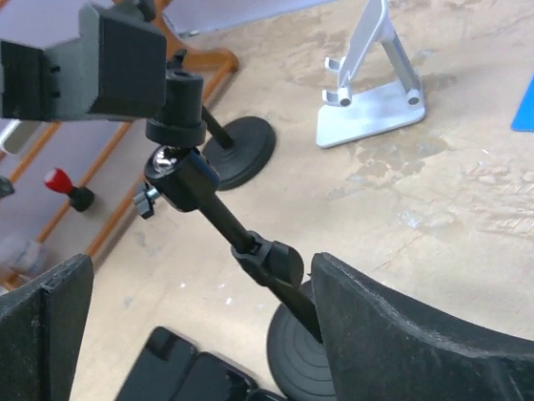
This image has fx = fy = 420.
gripper advance to level with the thin dark phone at pixel (169, 352): 7.1 centimetres.
fingertips to the phone stand at pixel (359, 116): 35.5 centimetres.
L/R of the thin dark phone at pixel (169, 352) w.r.t. gripper: Left.
